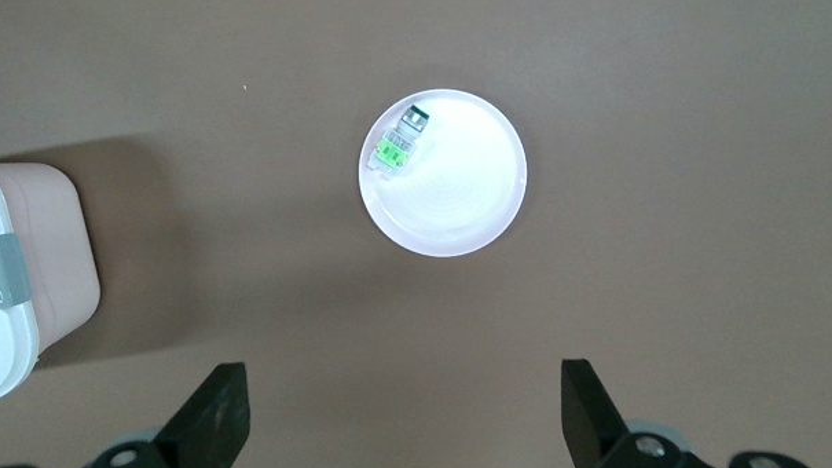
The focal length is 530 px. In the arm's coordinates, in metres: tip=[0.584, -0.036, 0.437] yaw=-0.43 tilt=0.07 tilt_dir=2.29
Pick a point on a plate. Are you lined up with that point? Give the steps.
Plate: pixel (454, 198)
Spot straight below the gripper: (451, 195)
Error right in the picture ≈ 0.003 m
Error up in the picture ≈ -0.004 m
Picture right, in the arm's axes = (cos(yaw), sin(yaw)) = (cos(-0.43), sin(-0.43)) = (0.909, -0.417)
Picture up, in the arm's axes = (-sin(yaw), cos(yaw)) = (0.417, 0.909)
Move = error right × picture right + error up × picture up = 0.003 × (0.909, -0.417) + (-0.004) × (0.417, 0.909) = (0.001, -0.005) m
Goal = tip + move = (0.584, -0.036) + (0.001, -0.005) = (0.585, -0.041) m
Distance to move = √(0.001² + (-0.005)²) = 0.005 m
Lined up (within 0.02 m)? 0.005 < 0.02, so yes
